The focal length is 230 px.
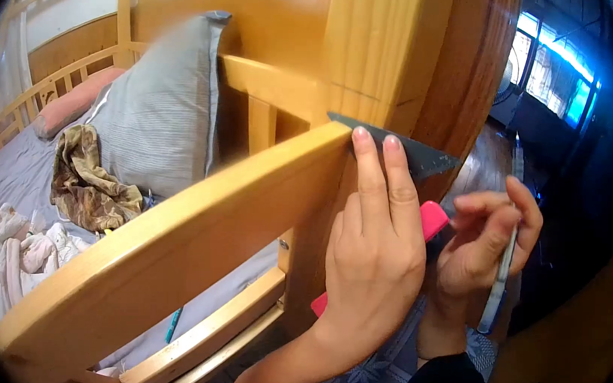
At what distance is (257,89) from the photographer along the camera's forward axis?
0.345 metres

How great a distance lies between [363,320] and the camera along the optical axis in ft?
0.451

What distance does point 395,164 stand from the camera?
0.147 meters

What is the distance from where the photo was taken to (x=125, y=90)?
0.443 m

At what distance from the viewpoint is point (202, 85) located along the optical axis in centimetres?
36.7

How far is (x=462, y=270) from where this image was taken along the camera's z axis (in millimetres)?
141

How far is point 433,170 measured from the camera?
0.143 m
